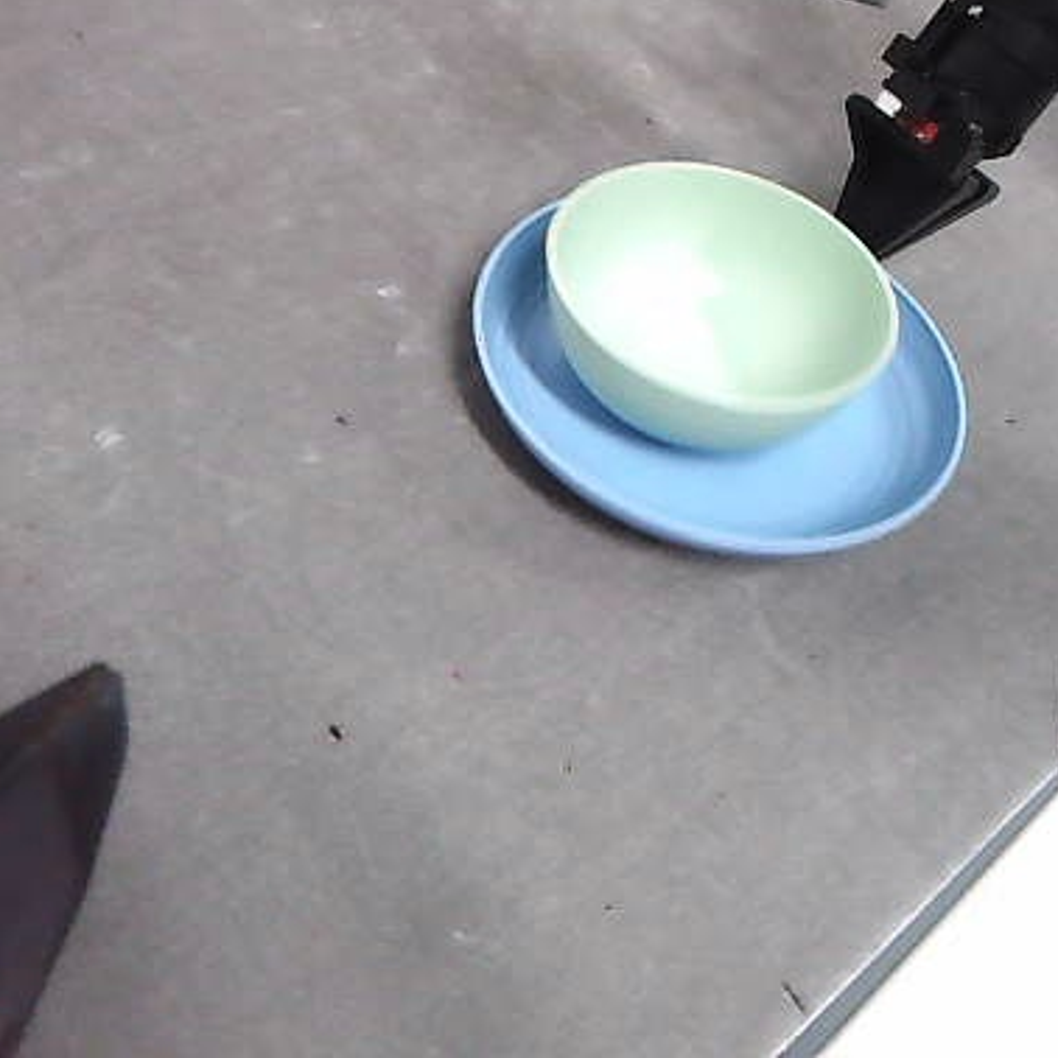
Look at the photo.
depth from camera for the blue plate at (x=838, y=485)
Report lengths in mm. 497
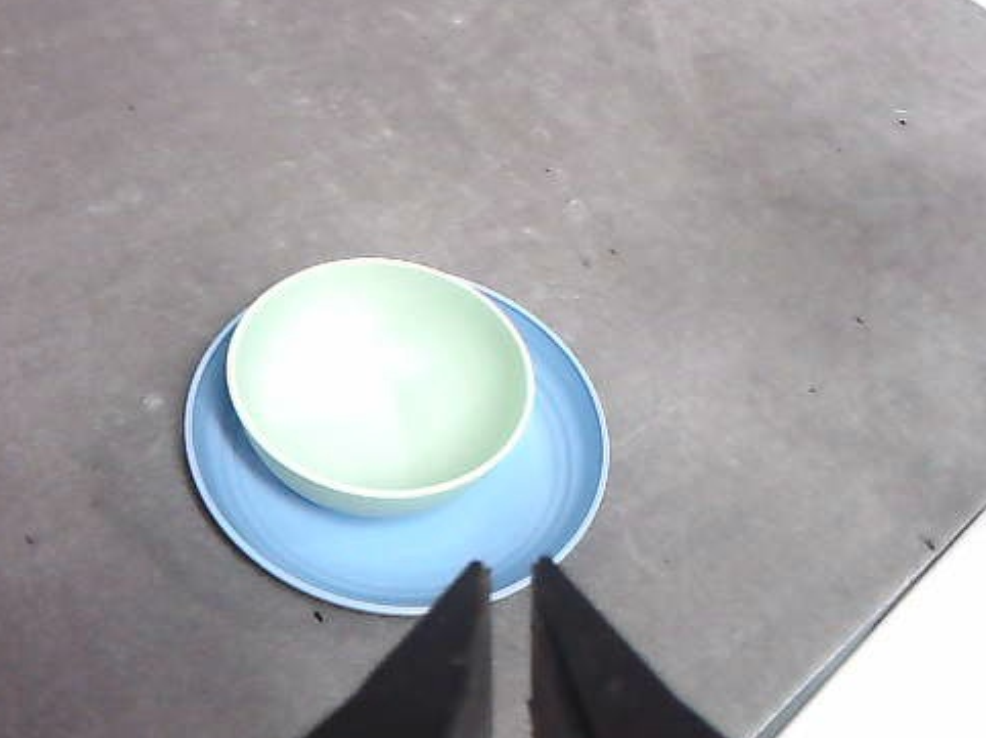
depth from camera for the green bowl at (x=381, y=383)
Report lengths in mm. 483
